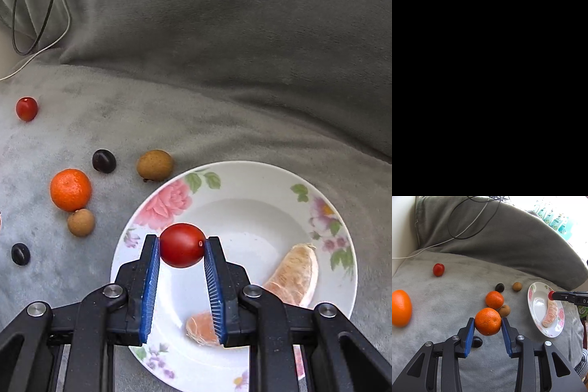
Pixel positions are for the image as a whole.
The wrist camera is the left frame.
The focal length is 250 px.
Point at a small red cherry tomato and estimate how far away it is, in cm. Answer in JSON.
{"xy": [183, 245], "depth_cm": 12.1}
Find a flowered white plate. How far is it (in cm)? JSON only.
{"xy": [263, 184], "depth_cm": 17.5}
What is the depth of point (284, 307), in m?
0.069
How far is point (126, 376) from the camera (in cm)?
16.7
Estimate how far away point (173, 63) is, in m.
0.260
